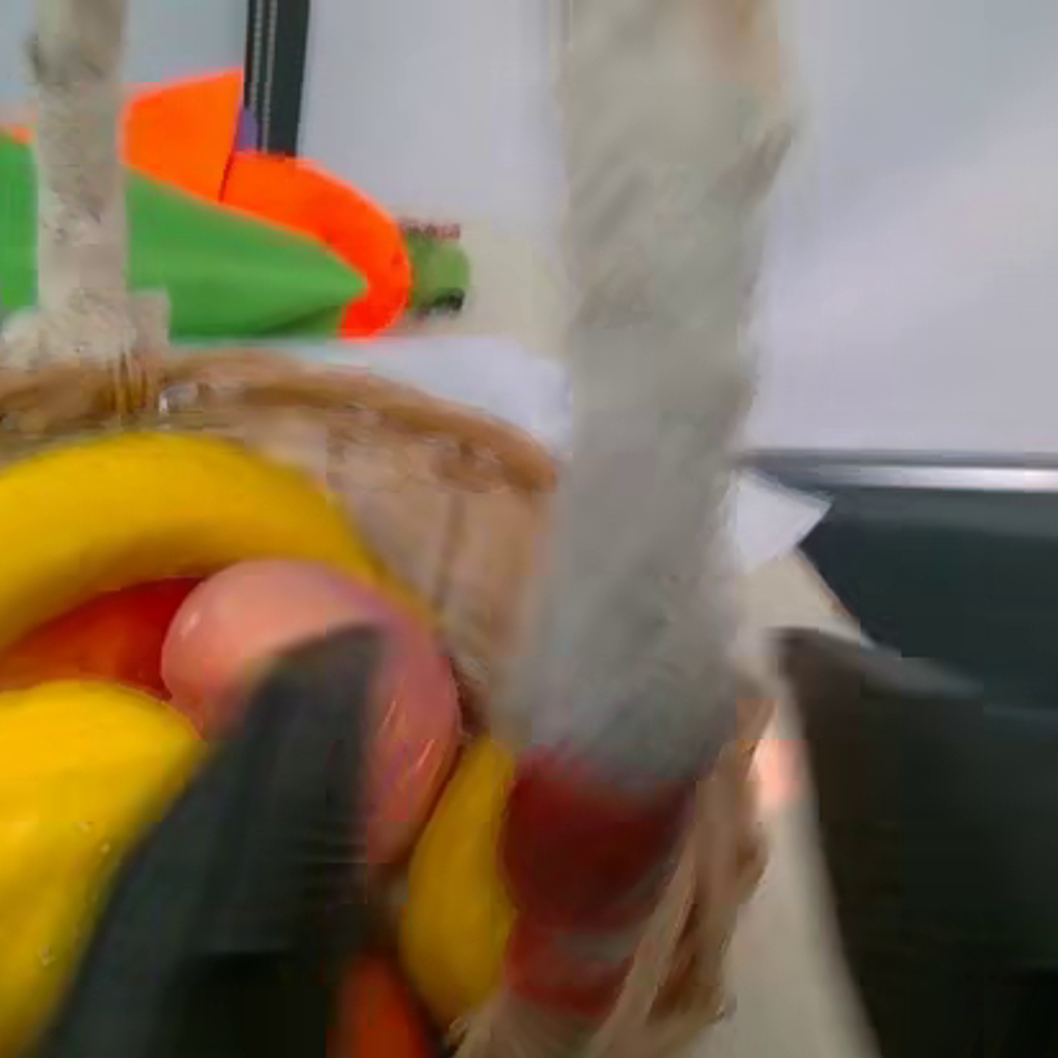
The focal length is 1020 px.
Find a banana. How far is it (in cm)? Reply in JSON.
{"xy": [458, 912], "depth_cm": 19.0}
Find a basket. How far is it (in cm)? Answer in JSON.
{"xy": [442, 486], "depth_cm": 26.0}
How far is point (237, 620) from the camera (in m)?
0.208
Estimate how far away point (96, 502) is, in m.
0.214
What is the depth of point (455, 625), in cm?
24.4
